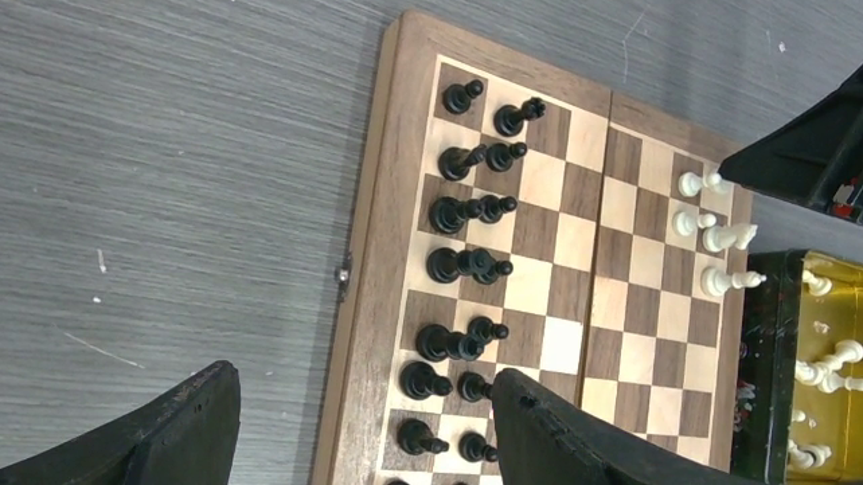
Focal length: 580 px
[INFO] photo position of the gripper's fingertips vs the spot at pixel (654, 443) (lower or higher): Higher
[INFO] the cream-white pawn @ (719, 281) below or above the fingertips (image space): Above
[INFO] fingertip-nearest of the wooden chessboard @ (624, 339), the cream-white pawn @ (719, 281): The wooden chessboard
